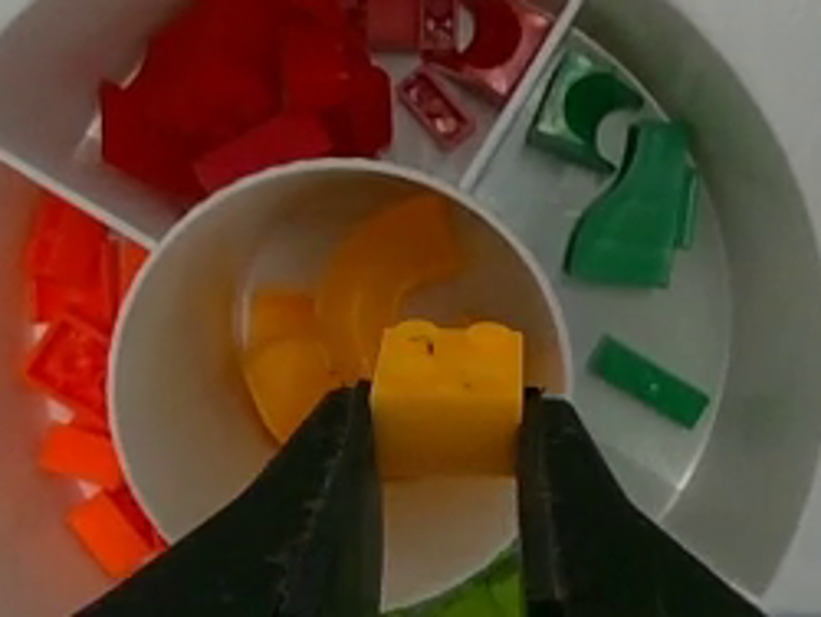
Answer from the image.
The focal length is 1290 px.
Prompt: In the camera image, is it false that the central cup isn't on the yellow brick at (444, 379)'s left?
Response: yes

Prompt: If I tell you to grab whichever is farther left in the image, which do you take, the yellow brick at (444, 379) or the central cup?
Response: the central cup

Prompt: Suppose the yellow brick at (444, 379) and the central cup were shifted, keeping their distances from the camera, so it looked straight through both. Which would be in front, the central cup or the yellow brick at (444, 379)?
Response: the yellow brick

Prompt: Which would a tape measure from the camera show a smaller reading for, the central cup or the yellow brick at (444, 379)?
Response: the yellow brick

